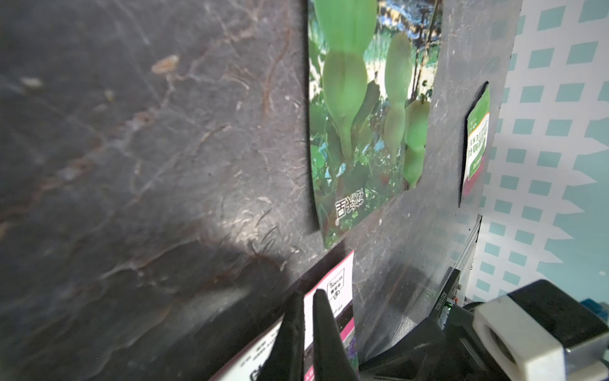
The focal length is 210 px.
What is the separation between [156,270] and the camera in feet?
0.200

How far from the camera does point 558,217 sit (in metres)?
0.462

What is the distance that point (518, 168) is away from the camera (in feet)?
1.584

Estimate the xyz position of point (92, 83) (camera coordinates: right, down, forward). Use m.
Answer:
(-0.047, -0.021, 0.046)

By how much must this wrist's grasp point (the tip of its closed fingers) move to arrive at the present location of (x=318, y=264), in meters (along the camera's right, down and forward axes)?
(0.006, -0.011, 0.019)

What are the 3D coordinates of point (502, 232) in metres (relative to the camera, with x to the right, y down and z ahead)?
(0.500, 0.112, 0.544)

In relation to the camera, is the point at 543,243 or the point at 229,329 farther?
the point at 543,243

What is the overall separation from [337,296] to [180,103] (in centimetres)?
12.5

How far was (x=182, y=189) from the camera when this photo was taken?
6.2 centimetres

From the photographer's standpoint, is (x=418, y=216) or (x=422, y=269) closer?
(x=418, y=216)

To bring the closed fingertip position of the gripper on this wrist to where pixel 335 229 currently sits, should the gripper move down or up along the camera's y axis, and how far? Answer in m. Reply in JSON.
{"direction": "up", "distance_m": 0.029}

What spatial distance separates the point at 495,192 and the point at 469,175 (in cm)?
29.5

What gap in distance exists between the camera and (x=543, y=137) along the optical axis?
0.440 m

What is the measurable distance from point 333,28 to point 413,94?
0.086m

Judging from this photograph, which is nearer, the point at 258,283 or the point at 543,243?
the point at 258,283

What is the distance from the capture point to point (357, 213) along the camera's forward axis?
12.6cm

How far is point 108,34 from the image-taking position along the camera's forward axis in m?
0.046

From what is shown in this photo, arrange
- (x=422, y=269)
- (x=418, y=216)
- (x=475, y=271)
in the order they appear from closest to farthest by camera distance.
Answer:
(x=418, y=216)
(x=422, y=269)
(x=475, y=271)

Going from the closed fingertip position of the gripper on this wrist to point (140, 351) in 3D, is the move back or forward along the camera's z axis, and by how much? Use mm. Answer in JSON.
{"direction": "back", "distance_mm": 33}

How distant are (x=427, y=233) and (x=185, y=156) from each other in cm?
26.3

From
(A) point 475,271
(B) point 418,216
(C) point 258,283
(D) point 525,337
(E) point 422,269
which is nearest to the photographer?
(C) point 258,283

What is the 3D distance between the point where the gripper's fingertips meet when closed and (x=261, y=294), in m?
0.021

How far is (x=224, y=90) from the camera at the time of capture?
0.213ft

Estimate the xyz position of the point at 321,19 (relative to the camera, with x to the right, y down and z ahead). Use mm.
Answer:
(6, -61, 83)

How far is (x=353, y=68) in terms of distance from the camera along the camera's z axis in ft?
0.335

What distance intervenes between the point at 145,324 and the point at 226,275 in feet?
0.081

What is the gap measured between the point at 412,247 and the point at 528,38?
50.9 cm
